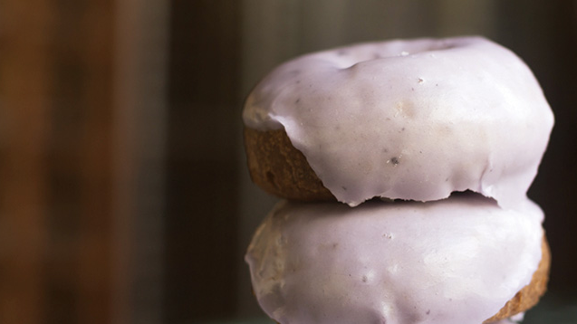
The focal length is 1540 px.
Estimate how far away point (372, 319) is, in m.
0.417
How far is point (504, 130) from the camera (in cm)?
42.5
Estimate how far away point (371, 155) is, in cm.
41.8
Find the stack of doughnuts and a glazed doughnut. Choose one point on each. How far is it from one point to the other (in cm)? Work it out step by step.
Stack of doughnuts: pixel (399, 254), depth ≈ 41.7 cm
Glazed doughnut: pixel (398, 124), depth ≈ 41.6 cm
Difference across the image ≈ 3.5 cm
Depth difference = 41.7 − 41.6 = 0.1 cm
Distance = √(difference across the image² + depth difference²) = √(3.5² + 0.1²) = 3.5 cm
